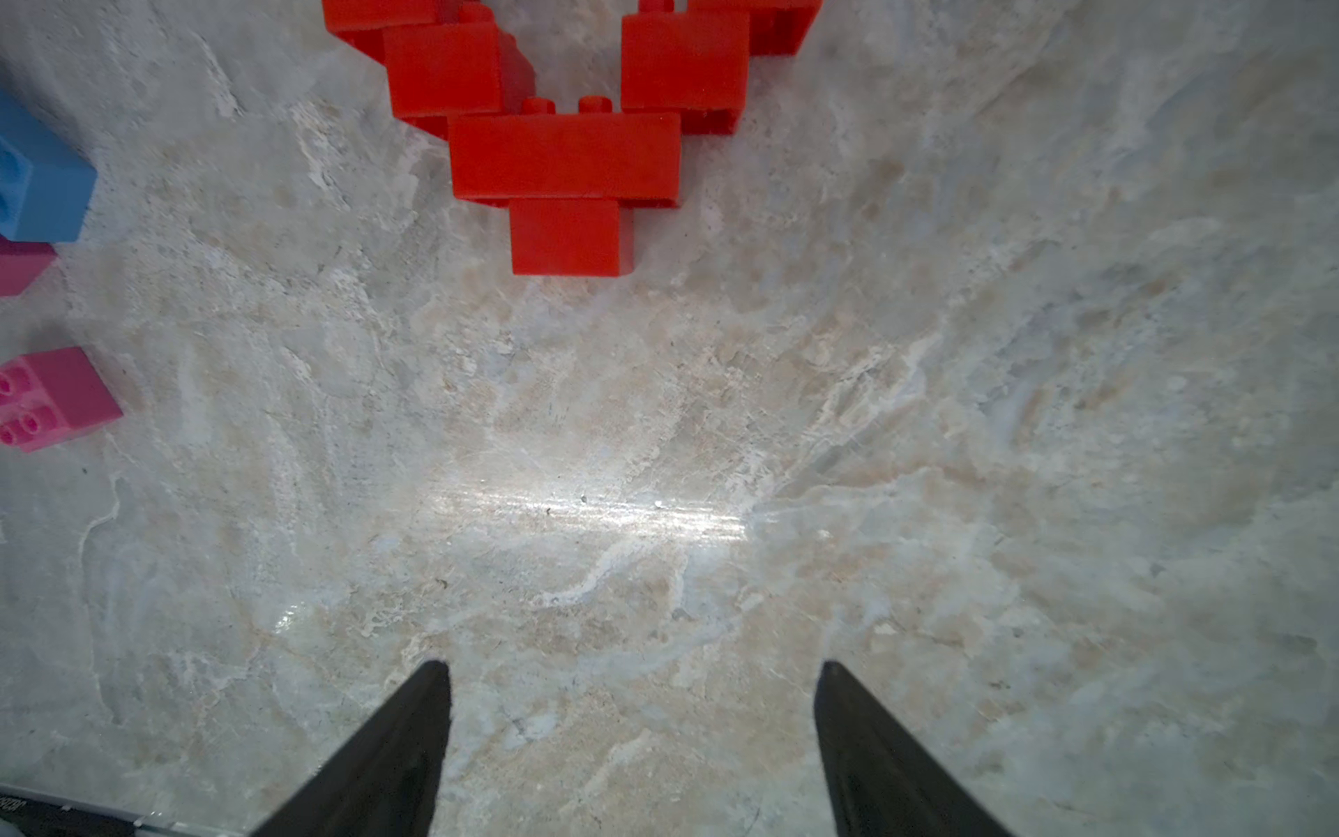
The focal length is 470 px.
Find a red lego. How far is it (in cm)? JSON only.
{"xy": [685, 54], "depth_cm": 12.0}
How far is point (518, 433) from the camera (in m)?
0.188
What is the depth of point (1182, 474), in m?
0.160
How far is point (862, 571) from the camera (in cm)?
18.6
